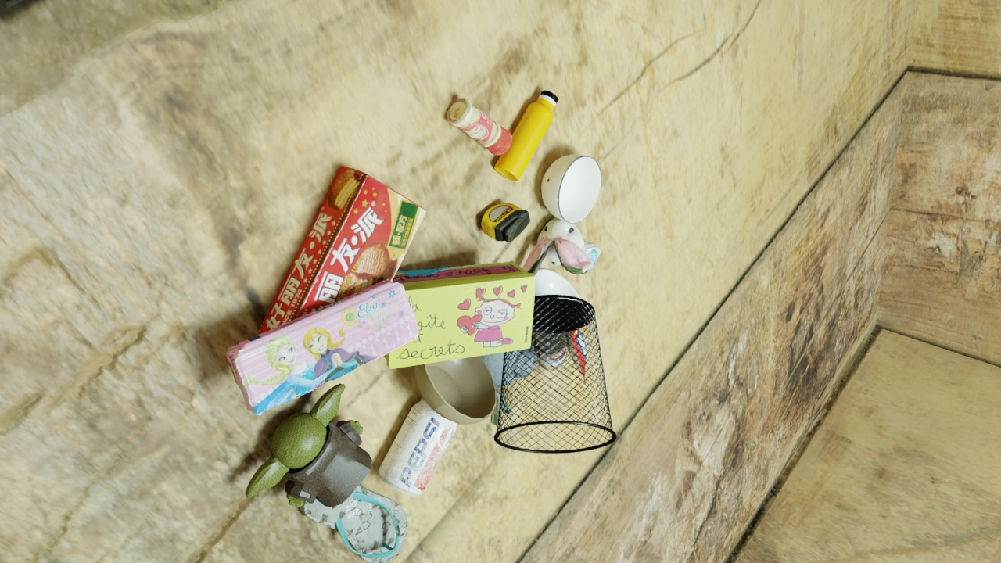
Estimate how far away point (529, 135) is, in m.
1.08
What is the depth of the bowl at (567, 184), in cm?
119.5
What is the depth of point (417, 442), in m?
1.08
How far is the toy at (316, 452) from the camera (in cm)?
97.1
